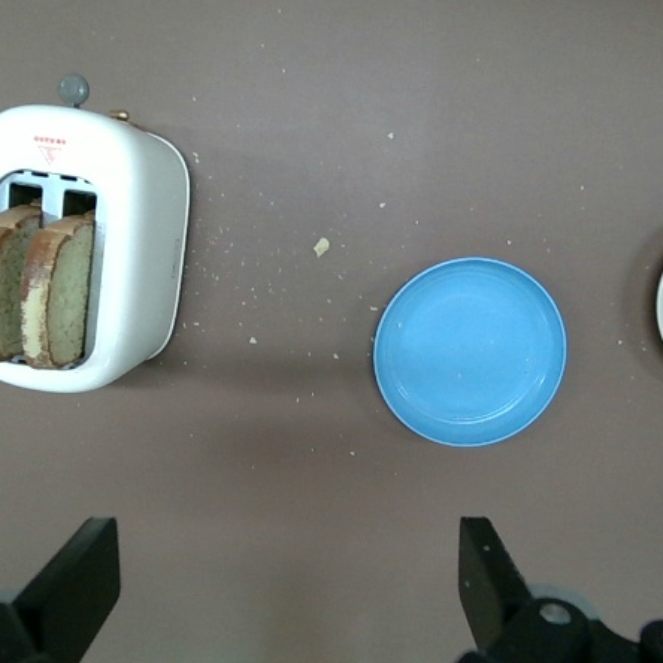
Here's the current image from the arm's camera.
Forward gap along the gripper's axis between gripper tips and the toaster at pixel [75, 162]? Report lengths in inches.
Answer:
About 11 in.
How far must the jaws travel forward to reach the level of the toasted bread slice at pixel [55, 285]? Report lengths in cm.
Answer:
About 23 cm.
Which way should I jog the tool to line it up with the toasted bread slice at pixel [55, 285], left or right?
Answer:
Left.
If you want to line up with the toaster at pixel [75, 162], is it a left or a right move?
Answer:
Left.
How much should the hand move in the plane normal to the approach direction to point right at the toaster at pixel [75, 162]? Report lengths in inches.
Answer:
Left by 7 in, then up by 6 in.
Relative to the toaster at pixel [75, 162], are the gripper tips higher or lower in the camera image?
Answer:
Lower.
